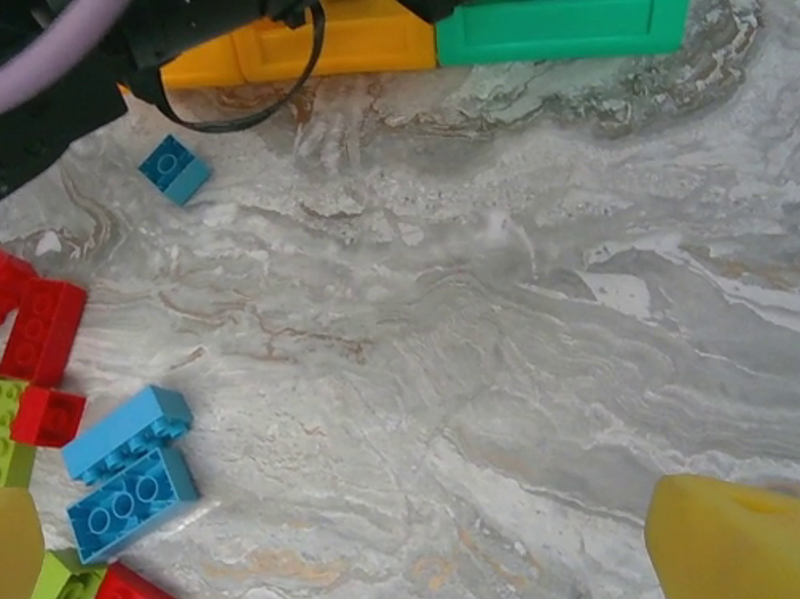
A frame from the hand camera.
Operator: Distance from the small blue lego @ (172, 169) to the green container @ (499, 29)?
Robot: approx 20.8 cm
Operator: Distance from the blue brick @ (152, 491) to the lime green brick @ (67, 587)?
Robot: approx 6.1 cm
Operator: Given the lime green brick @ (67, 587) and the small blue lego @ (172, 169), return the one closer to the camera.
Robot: The lime green brick is closer to the camera.
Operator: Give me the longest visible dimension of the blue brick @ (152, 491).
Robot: I'd put the blue brick @ (152, 491) at 6.8 cm.
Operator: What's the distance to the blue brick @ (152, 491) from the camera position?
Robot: It's about 33.3 cm away.
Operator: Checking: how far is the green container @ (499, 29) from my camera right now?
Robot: 32.4 cm from the camera.
